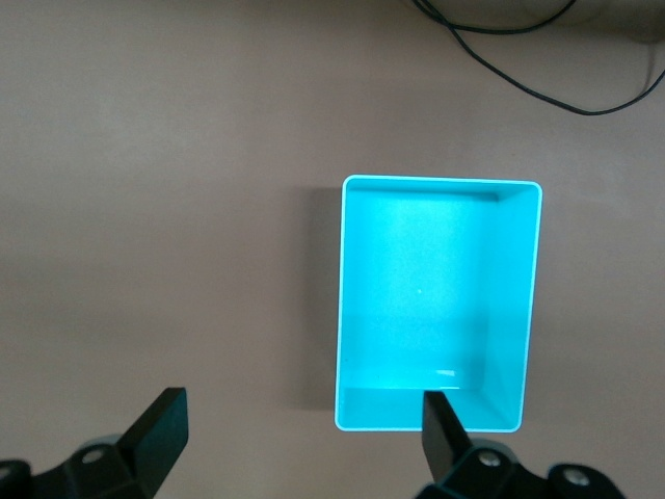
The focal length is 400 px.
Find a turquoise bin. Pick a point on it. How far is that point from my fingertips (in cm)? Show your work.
Where the fingertips would meet: at (308, 397), depth ≈ 16.4 cm
Turquoise bin: at (437, 264), depth ≈ 58.9 cm
Ahead = object depth - fingertip depth = 58.9 - 16.4 = 42.5 cm
Right of the fingertips ≈ 16.2 cm
Down from the fingertips ≈ -4.0 cm
Total distance = √(ahead² + right² + down²) = √(42.5² + 16.2² + (-4.0)²) = 45.7 cm
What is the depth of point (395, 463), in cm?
62.6
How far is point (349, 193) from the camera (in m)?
0.574
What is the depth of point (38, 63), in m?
0.541
